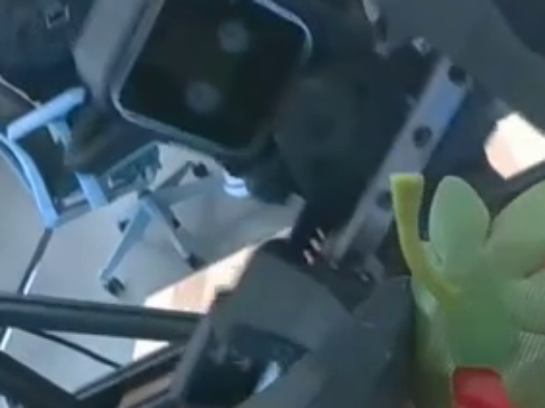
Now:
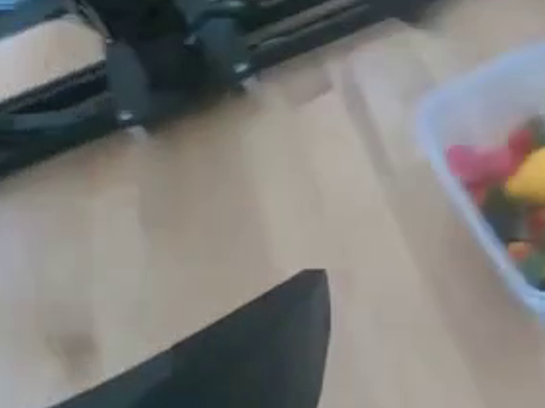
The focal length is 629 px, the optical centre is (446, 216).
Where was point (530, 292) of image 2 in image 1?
out of view
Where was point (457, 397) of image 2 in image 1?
out of view
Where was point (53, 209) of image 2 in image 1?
out of view
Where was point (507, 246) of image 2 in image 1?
out of view
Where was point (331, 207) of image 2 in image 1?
out of view
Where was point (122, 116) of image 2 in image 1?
hidden
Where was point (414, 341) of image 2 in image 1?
out of view
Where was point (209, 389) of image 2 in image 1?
on the gripper
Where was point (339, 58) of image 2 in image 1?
out of view
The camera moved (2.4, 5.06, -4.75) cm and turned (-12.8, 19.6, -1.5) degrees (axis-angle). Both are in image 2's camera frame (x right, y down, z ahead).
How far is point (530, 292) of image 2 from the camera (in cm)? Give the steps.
Match in image 1: out of view, so can't triangulate
Depth by eye ≈ 34.4 cm
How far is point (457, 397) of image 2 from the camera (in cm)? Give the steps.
Match in image 1: out of view, so can't triangulate
Depth by eye ≈ 39.6 cm
